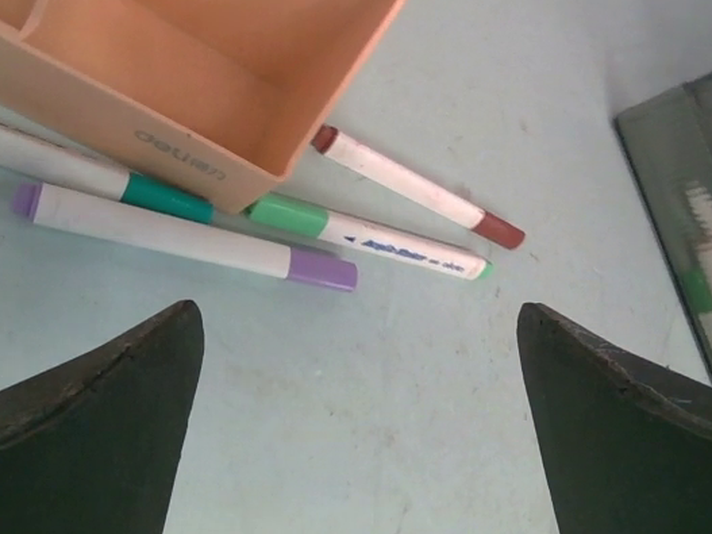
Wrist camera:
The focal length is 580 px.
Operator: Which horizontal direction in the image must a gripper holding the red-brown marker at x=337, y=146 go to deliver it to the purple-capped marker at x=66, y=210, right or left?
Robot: left
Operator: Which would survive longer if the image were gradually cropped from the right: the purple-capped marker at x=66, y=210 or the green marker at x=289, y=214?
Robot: the purple-capped marker
